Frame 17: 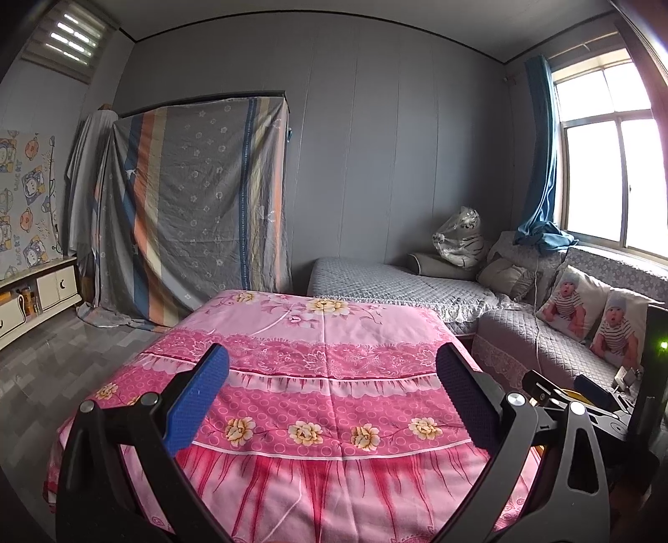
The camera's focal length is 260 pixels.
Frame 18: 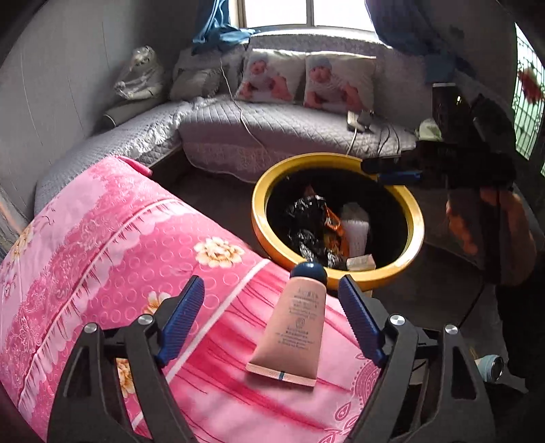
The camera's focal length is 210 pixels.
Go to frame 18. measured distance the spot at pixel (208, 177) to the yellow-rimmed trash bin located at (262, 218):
1.10 m
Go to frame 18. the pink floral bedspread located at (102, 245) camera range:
0.21 m
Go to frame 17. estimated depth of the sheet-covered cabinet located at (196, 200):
1.46 m
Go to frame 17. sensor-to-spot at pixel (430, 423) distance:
0.32 m
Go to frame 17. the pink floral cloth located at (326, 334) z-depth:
0.60 m
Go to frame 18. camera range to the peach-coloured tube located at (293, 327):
0.12 m
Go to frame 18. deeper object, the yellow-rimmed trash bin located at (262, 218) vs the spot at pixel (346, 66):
the spot at pixel (346, 66)
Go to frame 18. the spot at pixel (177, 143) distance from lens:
1.02 m
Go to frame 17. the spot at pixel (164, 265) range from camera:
1.51 m
